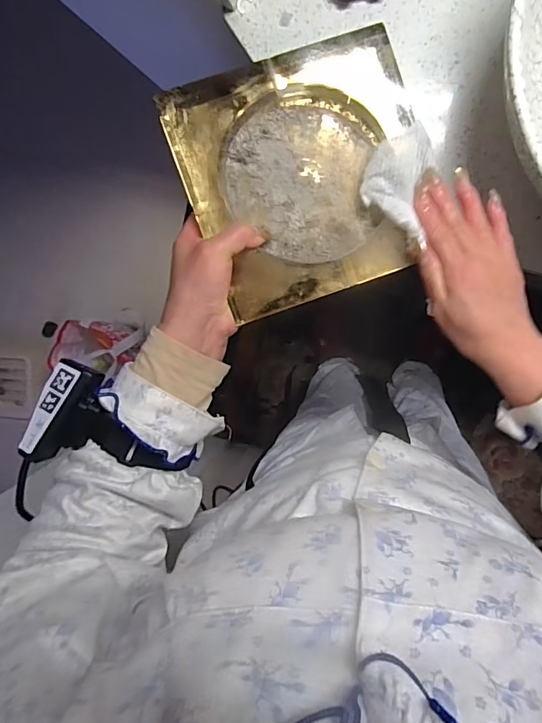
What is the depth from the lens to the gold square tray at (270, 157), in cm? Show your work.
Edge pixels: (268, 57), (346, 290)
Real span across the line of sight ≈ 20.4 cm
Span in the image = √((346 − 268)² + (290 − 57)²) = 246 px
Focal length ≈ 450 px
Distance = focal length × real span ÷ span in the image = 450 × 20.4 ÷ 246 = 37.3 cm
